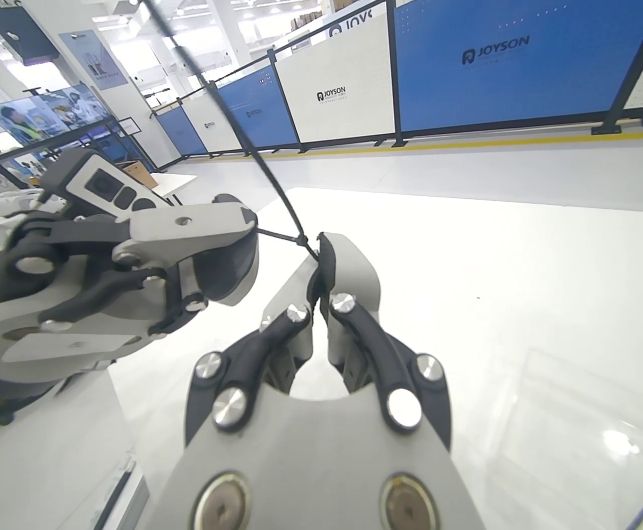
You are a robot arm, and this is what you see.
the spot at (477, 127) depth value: 165.9 cm
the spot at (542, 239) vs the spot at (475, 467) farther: The spot at (542, 239)
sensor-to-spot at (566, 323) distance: 23.7 cm
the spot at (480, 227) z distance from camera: 36.0 cm
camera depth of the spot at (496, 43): 133.0 cm
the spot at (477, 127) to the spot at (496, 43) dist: 47.0 cm
